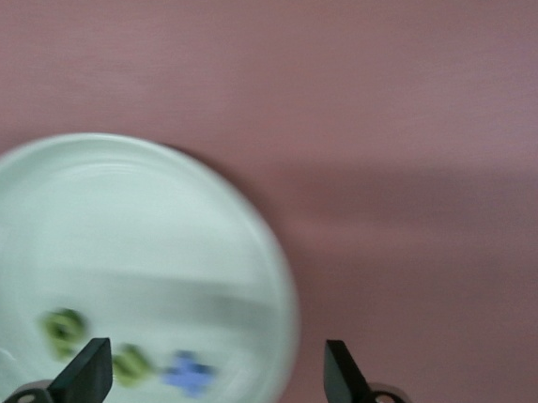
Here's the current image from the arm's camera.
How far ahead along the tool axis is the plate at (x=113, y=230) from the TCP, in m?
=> Around 0.054 m forward.
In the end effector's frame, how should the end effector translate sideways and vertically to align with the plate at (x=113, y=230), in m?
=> Go 0.065 m left and 0.053 m up.
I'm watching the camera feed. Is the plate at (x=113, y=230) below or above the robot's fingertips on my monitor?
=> The plate at (x=113, y=230) appears above the robot's fingertips in the frame.
